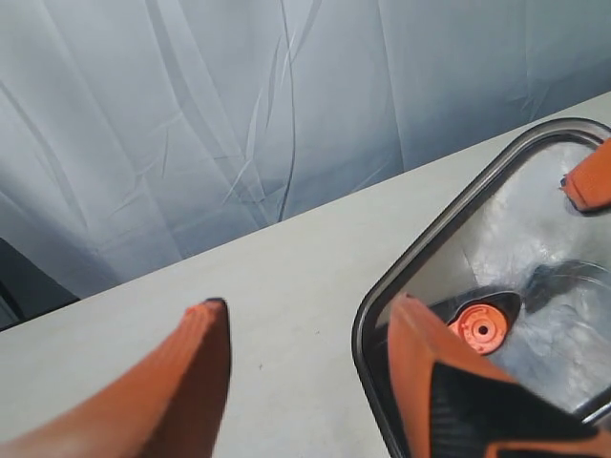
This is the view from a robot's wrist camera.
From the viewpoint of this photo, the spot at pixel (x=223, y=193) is 73.1 centimeters away.
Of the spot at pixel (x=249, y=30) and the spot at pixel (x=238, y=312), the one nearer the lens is the spot at pixel (x=238, y=312).
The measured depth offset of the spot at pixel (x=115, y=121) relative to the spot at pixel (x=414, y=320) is 52.8 centimeters.
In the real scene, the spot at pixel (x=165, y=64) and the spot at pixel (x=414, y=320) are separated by 59.8 centimeters, point to point.
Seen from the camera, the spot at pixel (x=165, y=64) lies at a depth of 62.2 centimeters.
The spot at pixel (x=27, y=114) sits 59.0 centimeters from the camera.
